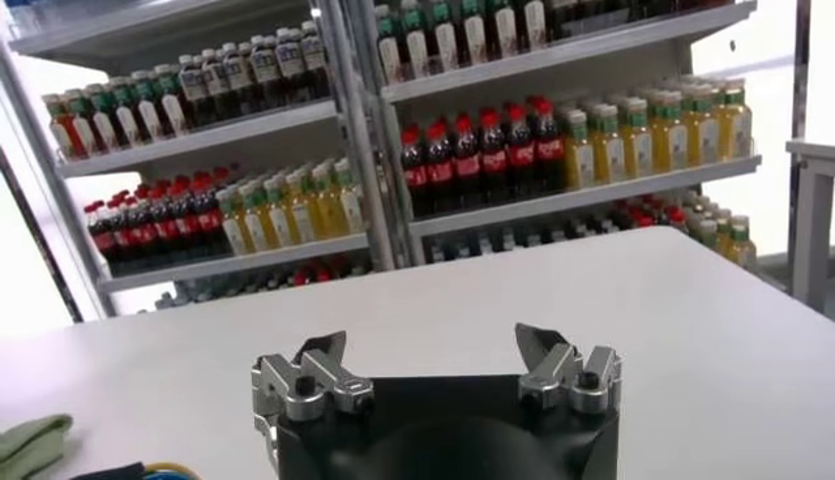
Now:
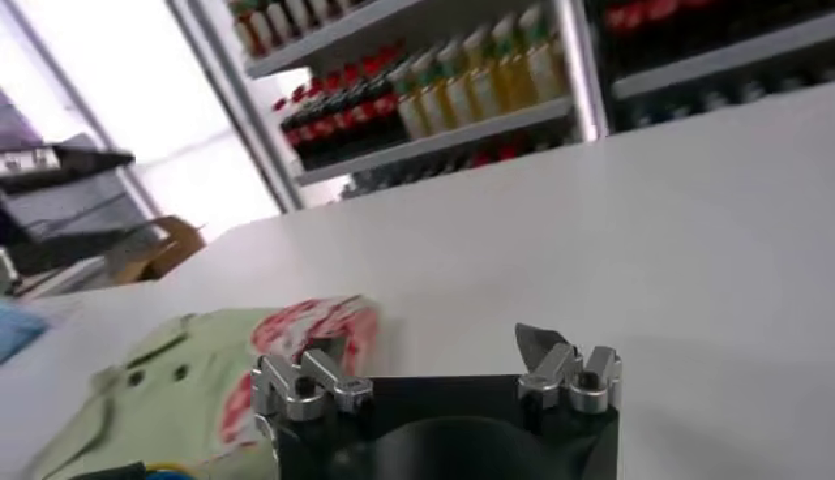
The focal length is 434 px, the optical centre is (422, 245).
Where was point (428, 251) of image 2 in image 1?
[180, 371]
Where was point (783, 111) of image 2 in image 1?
[466, 270]
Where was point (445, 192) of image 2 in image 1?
[222, 314]
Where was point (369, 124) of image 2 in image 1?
[192, 236]
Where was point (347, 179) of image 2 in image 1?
[167, 287]
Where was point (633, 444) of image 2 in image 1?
out of view
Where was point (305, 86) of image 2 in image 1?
[127, 193]
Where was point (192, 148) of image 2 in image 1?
out of view
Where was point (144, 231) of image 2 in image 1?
out of view
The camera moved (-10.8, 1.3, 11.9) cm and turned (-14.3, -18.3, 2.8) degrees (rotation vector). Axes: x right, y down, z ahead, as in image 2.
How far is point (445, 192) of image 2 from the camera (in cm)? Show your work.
In image 1: (222, 314)
Lens distortion: small
With the camera's turn undone = (222, 314) rotated by (14.3, 18.3, -2.8) degrees = (375, 209)
Parallax in x = 375 - 445 = -70 px
Pixels from centre = 375 - 422 = -47 px
Depth = (focal length * move right - pixels from centre * move ahead) / parallax = (434 * (-10.8) - (-47) * 11.9) / (-70) = (-4687.2 - (-559.3)) / (-70) = -4127.9 / (-70) = 59.0 cm
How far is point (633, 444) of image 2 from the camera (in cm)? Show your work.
In image 1: out of view, so can't triangulate
Depth by eye ≈ 20.7 cm
